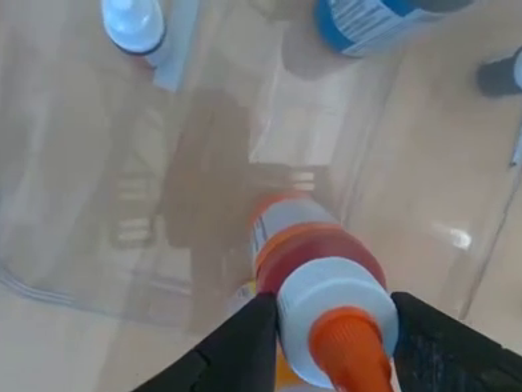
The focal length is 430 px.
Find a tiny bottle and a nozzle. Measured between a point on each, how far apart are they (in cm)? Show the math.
Tiny bottle: at (135, 26), depth: about 12.6 cm
Nozzle: at (345, 339), depth: about 8.4 cm
Difference in the image plane: about 9.9 cm
Depth difference = 12.6 - 8.4 = 4.2 cm
Straight-line distance = sqrt(difference in the image plane^2 + depth difference^2) = sqrt(9.9^2 + 4.2^2) = 10.8 cm
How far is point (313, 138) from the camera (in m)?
0.186
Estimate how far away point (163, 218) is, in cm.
18.3
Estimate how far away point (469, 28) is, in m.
0.186
